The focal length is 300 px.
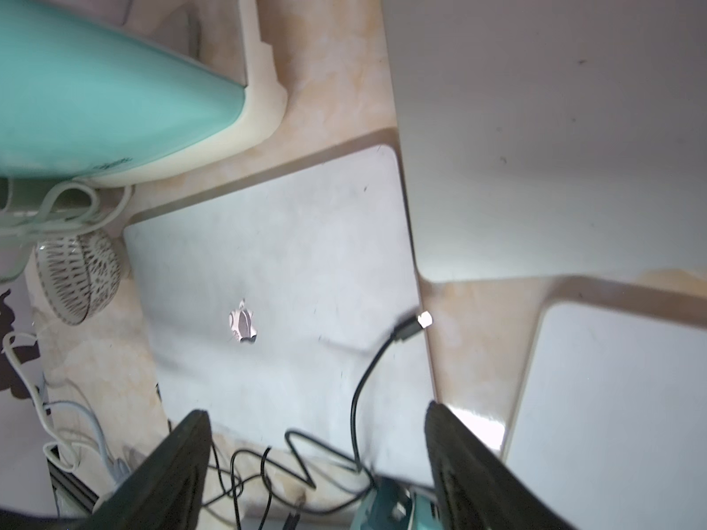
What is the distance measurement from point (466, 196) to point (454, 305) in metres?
0.062

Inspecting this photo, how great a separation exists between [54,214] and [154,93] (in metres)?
0.208

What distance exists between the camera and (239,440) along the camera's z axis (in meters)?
0.299

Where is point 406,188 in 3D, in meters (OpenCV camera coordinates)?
(0.031, -0.044, 0.185)

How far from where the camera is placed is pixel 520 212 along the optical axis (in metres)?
0.166

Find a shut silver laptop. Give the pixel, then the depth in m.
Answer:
[268, 256], 0.226 m

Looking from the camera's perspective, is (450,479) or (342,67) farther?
(342,67)

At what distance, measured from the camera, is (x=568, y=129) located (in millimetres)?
152

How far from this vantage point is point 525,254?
0.169 meters

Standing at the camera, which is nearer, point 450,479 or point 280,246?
point 450,479

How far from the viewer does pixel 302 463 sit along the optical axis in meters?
0.268

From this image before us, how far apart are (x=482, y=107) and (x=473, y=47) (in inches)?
1.11

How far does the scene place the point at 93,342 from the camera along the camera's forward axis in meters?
0.389

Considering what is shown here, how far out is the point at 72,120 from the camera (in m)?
0.139

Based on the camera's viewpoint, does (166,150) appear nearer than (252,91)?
No

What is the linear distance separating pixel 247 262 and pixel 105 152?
0.122m

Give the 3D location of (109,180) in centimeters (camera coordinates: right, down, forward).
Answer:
(-23.6, -7.6, 25.7)

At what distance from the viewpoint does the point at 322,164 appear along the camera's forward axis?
19.6 cm
